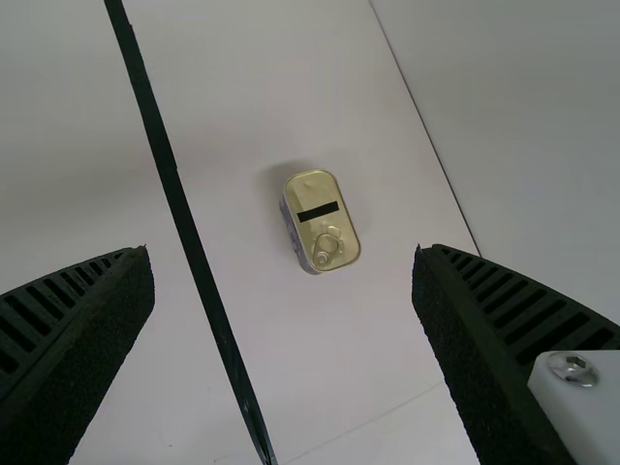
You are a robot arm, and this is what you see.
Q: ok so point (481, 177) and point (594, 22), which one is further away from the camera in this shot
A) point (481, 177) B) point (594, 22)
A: A
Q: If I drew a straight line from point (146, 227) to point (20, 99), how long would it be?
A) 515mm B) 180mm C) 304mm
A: B
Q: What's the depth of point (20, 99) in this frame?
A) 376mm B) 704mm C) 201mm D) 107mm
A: A
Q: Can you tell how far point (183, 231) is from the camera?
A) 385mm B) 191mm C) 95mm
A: A
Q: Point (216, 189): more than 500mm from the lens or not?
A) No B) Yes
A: A
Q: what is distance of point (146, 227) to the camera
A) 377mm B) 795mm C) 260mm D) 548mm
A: A
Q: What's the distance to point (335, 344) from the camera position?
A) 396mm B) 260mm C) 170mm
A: A
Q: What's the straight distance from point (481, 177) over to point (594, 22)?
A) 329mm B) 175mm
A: B
